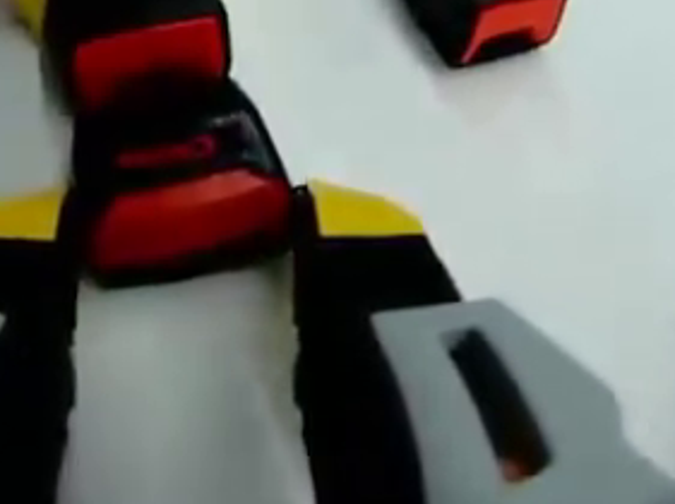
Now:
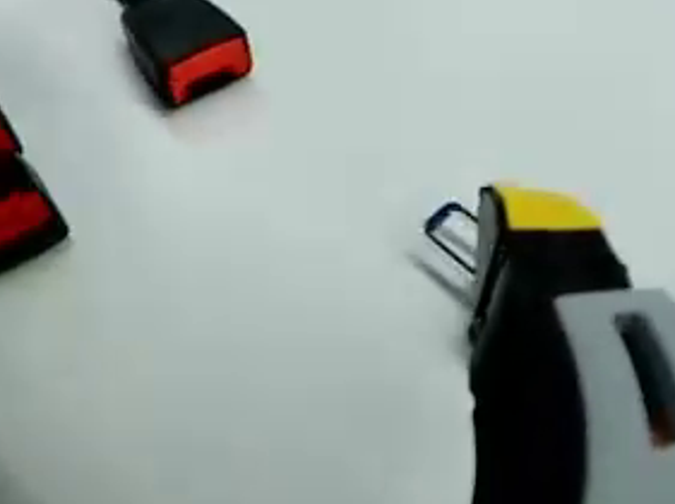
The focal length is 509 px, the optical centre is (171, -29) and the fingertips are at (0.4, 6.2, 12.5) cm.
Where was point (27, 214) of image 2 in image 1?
[246, 209]
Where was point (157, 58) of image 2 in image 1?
out of view
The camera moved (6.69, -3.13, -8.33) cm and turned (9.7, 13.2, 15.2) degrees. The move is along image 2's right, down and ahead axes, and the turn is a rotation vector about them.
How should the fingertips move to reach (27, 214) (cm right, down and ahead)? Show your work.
Same point in image 1: (246, 209)
Lens distortion: too large to triangulate
Depth by eye ≈ 17.8 cm
Right of the camera ≈ -5.7 cm
Down from the camera ≈ 9.6 cm
Offset = (right, down, depth) - fingertips = (-5.7, 9.6, 17.8) - (0.4, 6.2, 12.5) = (-6.1, 3.4, 5.3) cm
Between the fingers? no
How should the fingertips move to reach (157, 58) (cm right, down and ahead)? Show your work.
Same point in image 1: out of view, so can't triangulate
Depth by eye ≈ 24.2 cm
Right of the camera = (x - centre x) * depth / focal length = (157 - 171) * 24.2 / 509 = -0.7 cm
Down from the camera = (y - centre y) * depth / focal length = (58 - (-29)) * 24.2 / 509 = 4.1 cm
Offset = (right, down, depth) - fingertips = (-0.7, 4.1, 24.2) - (0.4, 6.2, 12.5) = (-1.1, -2.1, 11.7) cm
Between the fingers? no
